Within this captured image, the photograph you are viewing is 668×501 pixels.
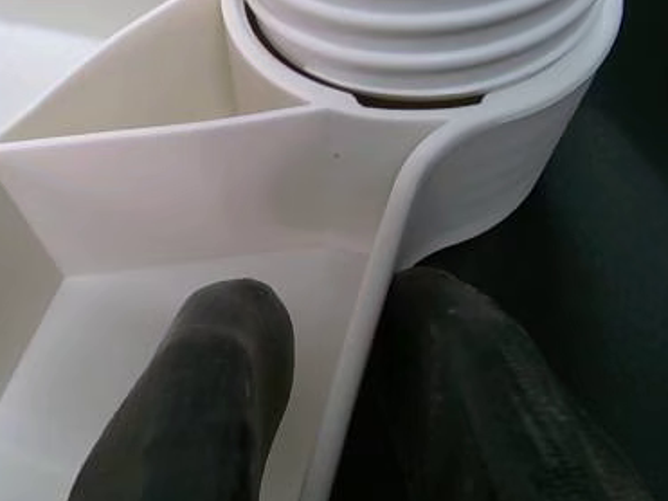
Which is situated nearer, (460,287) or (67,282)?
(460,287)

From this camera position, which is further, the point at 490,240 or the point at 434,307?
the point at 490,240

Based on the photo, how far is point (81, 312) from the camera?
13.2 cm

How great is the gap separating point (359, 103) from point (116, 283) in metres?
0.063

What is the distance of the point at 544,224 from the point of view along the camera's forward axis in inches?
5.02

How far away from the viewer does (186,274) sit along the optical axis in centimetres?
13.1

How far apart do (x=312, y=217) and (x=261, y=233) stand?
0.010 meters

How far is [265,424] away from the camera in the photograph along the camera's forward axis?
0.076 m

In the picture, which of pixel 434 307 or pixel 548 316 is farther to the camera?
pixel 548 316

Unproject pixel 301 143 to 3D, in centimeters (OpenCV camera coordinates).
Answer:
(-0.5, -1.5, 10.1)

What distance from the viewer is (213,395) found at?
0.065 m

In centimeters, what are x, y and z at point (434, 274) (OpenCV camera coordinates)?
(1.2, 0.3, 9.1)

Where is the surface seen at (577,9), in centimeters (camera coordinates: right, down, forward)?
(2.9, -2.9, 9.2)

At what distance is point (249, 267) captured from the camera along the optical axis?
12.6 centimetres

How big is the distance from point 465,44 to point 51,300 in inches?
3.59

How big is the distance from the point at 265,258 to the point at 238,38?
0.126 ft

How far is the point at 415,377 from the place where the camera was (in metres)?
0.079

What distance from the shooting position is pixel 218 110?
134 millimetres

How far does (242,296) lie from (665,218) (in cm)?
7.8

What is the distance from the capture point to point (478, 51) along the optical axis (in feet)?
0.290
